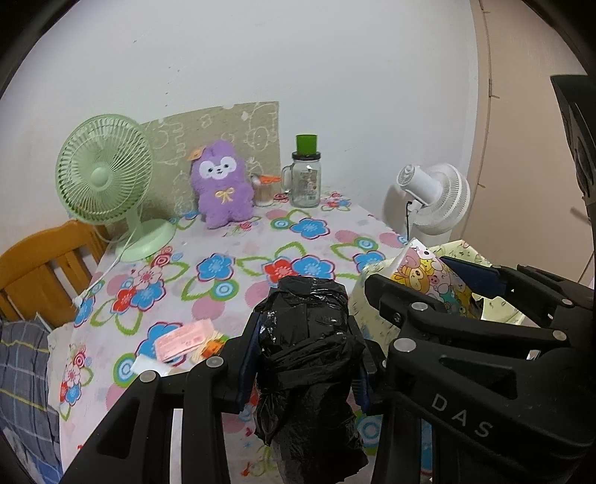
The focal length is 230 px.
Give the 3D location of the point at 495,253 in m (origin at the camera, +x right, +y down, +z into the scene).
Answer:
(1.038, -0.037, 0.892)

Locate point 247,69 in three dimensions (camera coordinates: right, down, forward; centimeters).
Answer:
(-13.8, -50.1, 43.3)

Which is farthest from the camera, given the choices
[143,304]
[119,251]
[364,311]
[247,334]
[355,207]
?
[355,207]

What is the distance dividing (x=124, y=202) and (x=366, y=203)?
79.9 cm

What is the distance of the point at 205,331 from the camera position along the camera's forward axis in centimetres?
28.0

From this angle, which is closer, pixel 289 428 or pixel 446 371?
pixel 446 371

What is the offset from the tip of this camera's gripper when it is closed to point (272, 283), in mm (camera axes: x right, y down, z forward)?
(-45, 3, 233)

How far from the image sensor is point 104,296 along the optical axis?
326mm

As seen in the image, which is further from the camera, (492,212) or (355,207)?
(492,212)

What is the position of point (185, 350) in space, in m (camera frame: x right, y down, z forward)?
(-0.149, 0.117, 0.255)

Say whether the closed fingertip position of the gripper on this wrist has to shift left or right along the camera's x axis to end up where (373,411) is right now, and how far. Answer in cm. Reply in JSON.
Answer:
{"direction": "right", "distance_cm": 2.4}

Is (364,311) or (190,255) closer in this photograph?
(364,311)

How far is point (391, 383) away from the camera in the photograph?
0.061 metres

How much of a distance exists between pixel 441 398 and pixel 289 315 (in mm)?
72

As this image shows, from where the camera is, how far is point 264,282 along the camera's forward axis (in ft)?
1.199

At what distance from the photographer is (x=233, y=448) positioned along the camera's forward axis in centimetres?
16.7

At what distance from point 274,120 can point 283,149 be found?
0.092 meters

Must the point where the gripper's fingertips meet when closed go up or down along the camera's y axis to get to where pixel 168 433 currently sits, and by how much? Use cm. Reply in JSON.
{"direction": "down", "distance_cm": 2.6}

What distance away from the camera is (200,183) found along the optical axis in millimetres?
485

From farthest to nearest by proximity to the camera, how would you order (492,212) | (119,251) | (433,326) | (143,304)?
(492,212), (119,251), (143,304), (433,326)

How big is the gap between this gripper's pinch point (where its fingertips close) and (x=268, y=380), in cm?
5.0

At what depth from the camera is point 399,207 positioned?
3.078ft

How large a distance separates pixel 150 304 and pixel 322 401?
360 mm

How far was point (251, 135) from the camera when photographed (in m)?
0.554

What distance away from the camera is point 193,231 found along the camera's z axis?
1.673 feet

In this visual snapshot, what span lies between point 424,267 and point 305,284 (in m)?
0.076

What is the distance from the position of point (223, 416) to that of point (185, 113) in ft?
2.080
